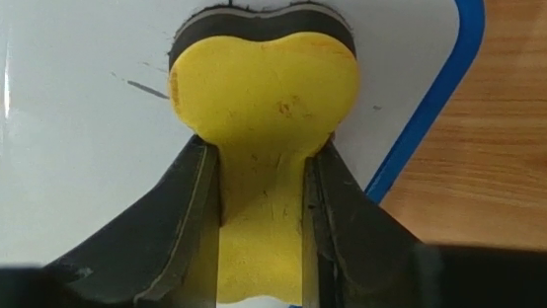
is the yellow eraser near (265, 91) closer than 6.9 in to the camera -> yes
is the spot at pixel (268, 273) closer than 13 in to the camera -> yes
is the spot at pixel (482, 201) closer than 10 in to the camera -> yes
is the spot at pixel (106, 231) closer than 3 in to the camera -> no
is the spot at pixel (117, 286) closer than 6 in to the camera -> yes
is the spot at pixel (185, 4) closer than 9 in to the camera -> yes
